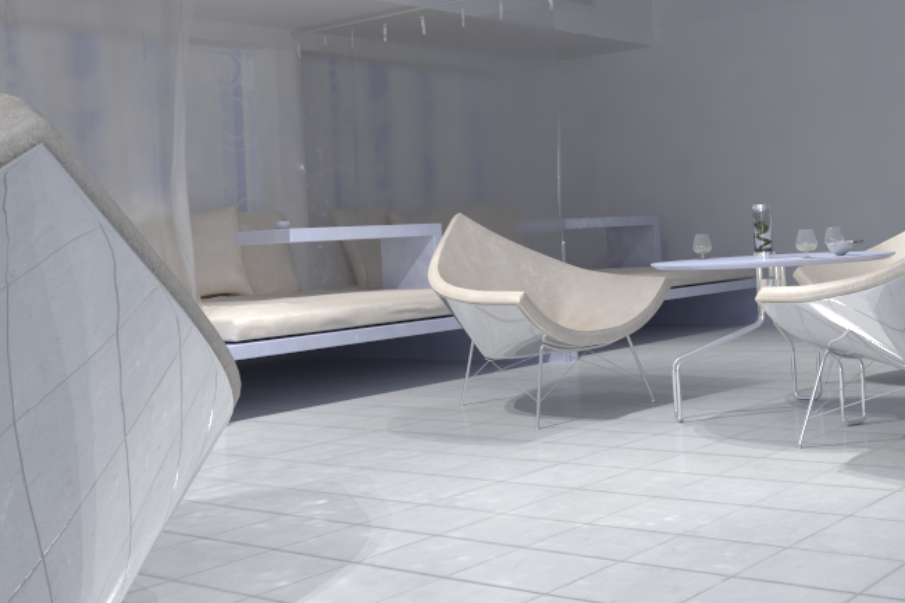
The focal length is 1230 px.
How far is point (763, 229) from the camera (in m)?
4.22
